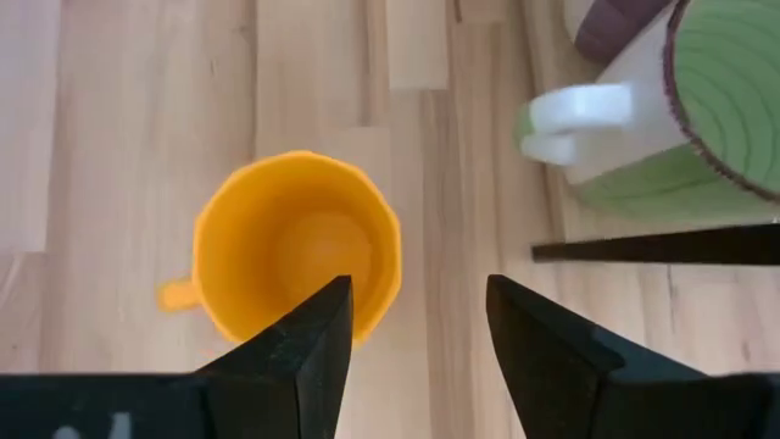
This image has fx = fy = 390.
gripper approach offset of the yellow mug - 14.4 centimeters
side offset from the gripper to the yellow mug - left 7.0 centimeters
